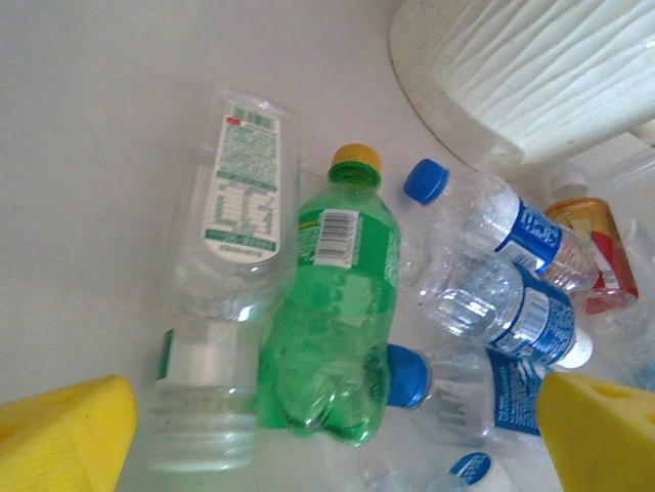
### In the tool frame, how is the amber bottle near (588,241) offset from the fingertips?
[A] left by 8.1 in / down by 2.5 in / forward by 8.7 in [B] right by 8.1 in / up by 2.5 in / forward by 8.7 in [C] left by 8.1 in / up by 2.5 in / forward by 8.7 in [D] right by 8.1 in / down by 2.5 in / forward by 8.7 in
D

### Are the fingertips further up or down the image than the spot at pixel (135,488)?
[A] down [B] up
B

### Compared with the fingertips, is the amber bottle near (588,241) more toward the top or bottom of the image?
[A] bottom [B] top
B

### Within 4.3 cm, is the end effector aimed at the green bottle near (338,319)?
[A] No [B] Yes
B

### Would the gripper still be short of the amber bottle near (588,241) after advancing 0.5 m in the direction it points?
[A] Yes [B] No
B

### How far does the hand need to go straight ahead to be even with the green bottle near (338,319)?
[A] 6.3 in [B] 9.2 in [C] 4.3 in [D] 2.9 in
D

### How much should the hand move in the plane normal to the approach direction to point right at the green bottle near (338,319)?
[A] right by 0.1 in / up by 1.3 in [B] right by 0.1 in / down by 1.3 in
B

